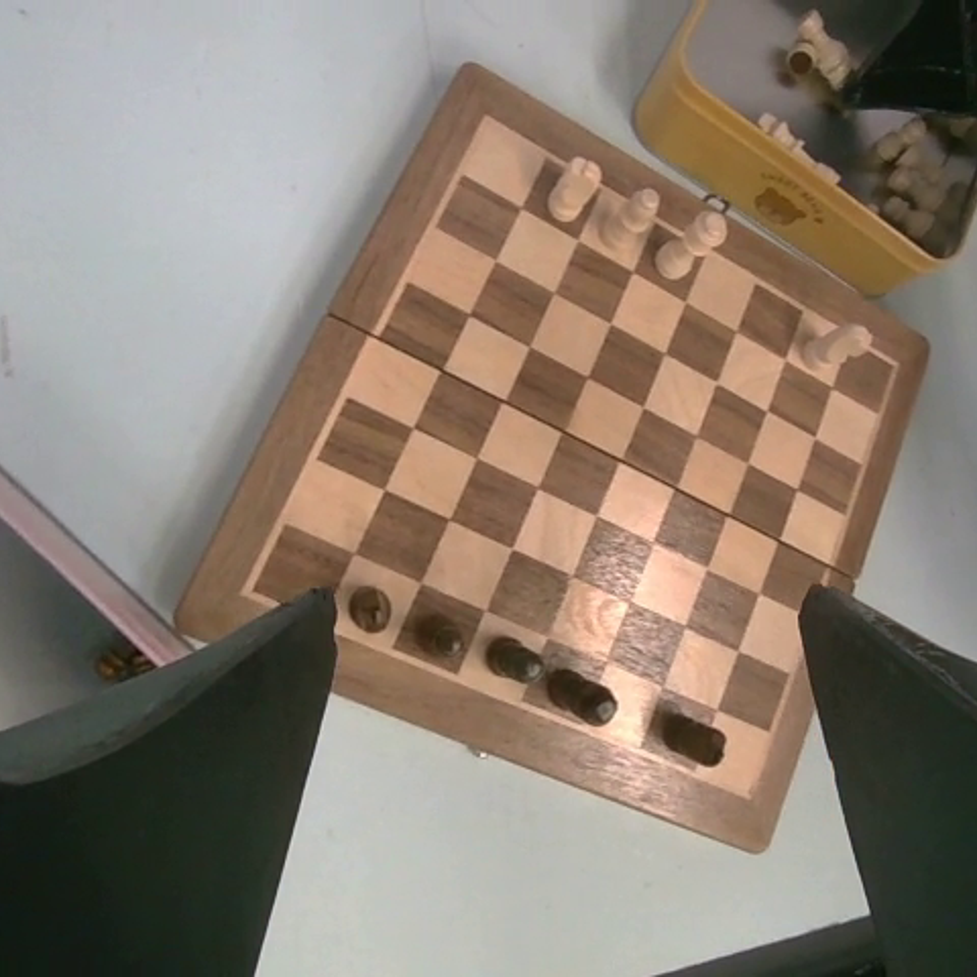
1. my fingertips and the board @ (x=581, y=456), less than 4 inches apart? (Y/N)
N
